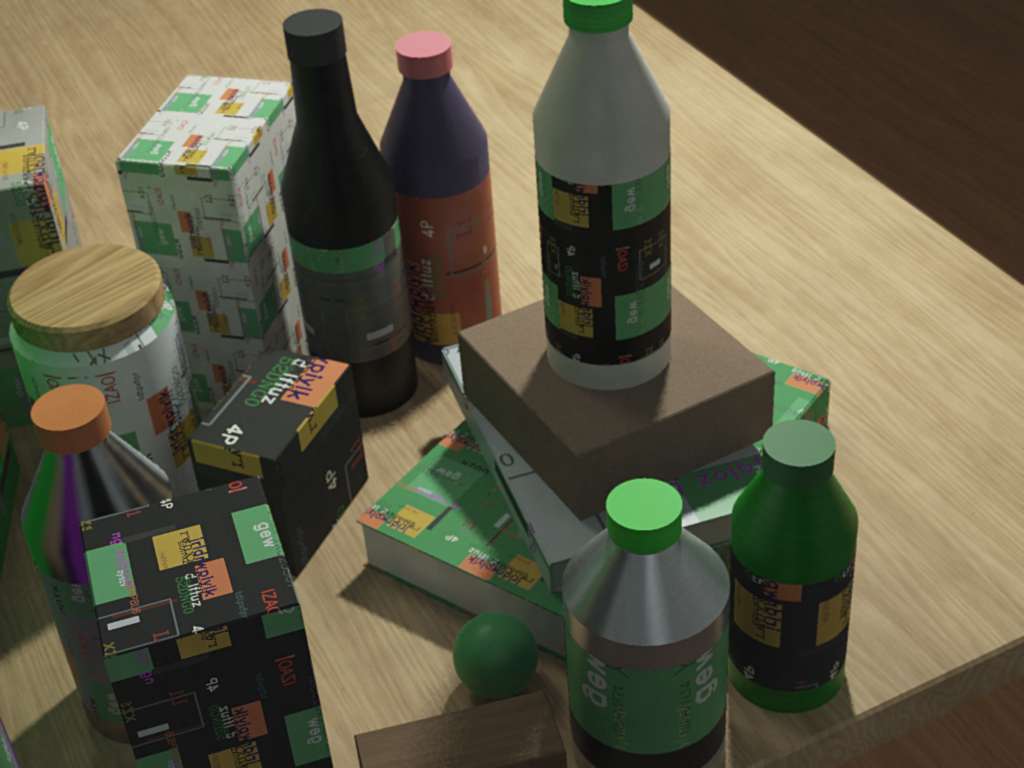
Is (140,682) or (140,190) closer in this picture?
(140,682)

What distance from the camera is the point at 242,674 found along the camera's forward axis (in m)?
0.559

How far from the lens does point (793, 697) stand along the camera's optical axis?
0.741m

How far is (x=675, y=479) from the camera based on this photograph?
2.627 feet

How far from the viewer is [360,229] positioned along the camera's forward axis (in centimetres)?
85.9

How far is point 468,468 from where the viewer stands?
847 millimetres

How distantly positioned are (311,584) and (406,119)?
25.3 cm

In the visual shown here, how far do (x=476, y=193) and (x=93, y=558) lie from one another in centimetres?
39.4

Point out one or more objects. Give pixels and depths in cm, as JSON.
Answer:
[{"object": "box", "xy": [288, 445], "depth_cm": 79.8}]

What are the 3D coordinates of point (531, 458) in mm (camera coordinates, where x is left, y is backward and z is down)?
(-10, -808, 37)

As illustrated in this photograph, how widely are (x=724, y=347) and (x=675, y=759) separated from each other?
0.215 metres

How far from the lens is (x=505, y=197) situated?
111.0 centimetres

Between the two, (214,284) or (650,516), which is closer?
(650,516)

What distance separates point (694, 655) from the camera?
0.661 m

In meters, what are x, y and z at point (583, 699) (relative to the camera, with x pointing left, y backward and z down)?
(-0.030, -0.692, 0.133)

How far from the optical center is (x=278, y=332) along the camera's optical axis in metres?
0.926

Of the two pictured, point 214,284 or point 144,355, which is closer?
point 144,355

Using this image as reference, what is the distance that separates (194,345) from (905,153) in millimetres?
2029
